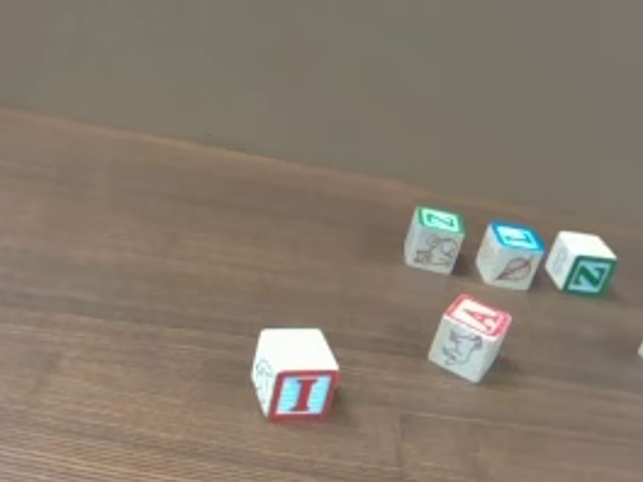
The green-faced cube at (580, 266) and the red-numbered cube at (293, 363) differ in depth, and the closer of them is the red-numbered cube.
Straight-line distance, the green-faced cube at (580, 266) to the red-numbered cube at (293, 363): 9.9 in.
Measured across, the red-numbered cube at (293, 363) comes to 1.6 in.
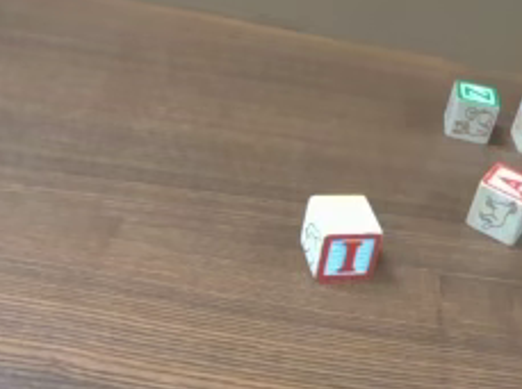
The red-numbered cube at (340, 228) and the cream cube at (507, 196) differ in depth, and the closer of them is the red-numbered cube.
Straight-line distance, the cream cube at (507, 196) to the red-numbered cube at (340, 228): 4.2 in.
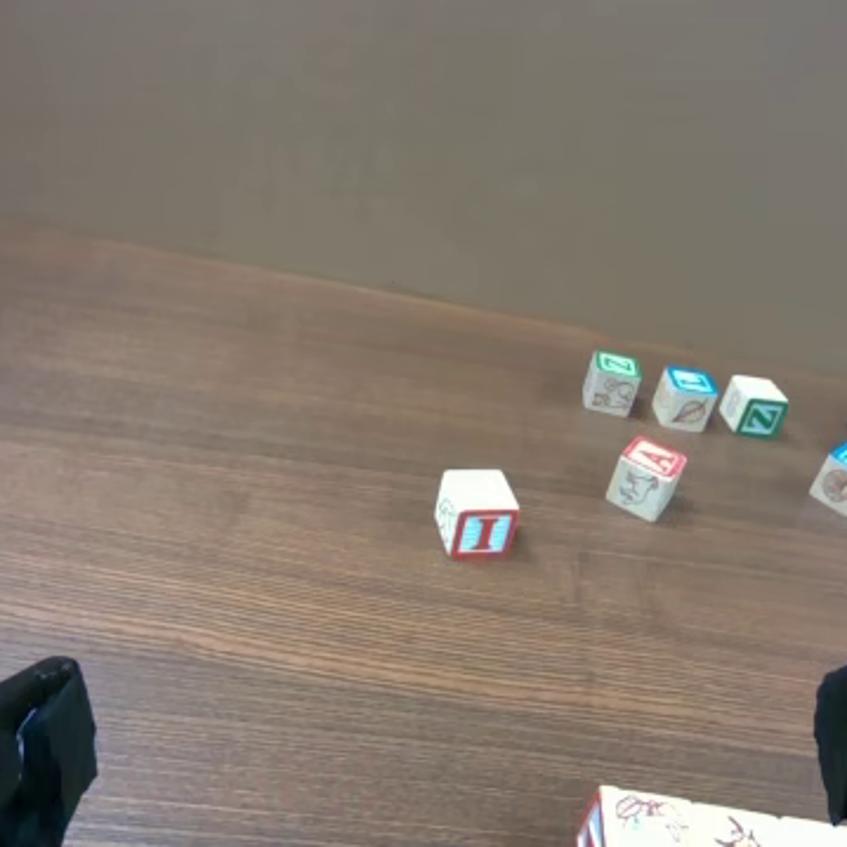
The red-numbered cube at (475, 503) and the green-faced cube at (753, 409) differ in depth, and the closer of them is the red-numbered cube.
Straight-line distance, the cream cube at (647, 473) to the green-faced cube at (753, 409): 5.8 in.
